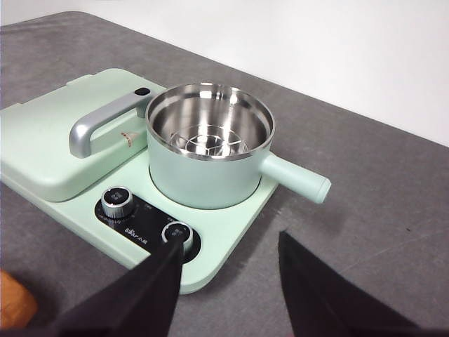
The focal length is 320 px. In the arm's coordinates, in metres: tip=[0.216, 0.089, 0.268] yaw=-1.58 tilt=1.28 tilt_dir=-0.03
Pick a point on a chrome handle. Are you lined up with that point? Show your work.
Chrome handle: pixel (92, 126)
Spot straight below the gripper: below the image
Gap right in the image ≈ -0.153 m
Gap up in the image ≈ 0.239 m
Image right, in the arm's axes = (cos(yaw), sin(yaw)) = (cos(-1.58), sin(-1.58)) = (-0.009, -1.000)
Image up, in the arm's axes = (-sin(yaw), cos(yaw)) = (1.000, -0.009)
Move = gap right × image right + gap up × image up = -0.153 × (-0.009, -1.000) + 0.239 × (1.000, -0.009) = (0.240, 0.151) m
Goal = tip + move = (0.216, 0.089) + (0.240, 0.151) = (0.456, 0.240) m
Length of the move = √(0.240² + 0.151²) = 0.284 m
Lined up (within 0.02 m)? 0.284 ≥ 0.02, so no
